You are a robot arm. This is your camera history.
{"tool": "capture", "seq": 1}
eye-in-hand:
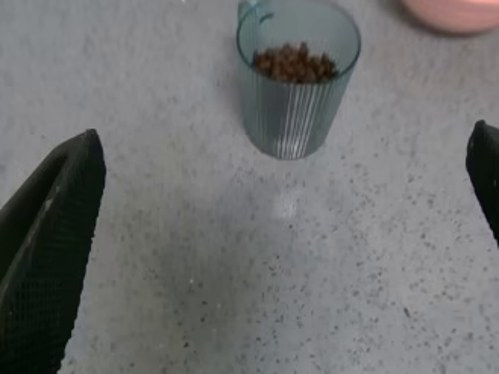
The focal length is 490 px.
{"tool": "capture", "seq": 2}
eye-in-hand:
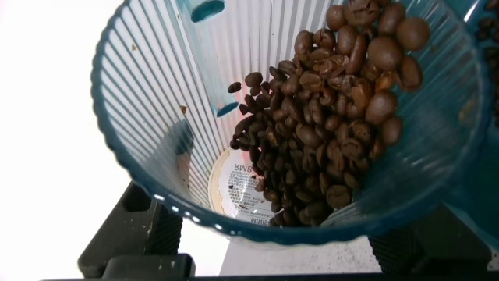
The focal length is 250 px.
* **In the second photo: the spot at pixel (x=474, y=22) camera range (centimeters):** 17.1
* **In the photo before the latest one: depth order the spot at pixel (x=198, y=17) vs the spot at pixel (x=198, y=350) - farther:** spot at pixel (x=198, y=17)
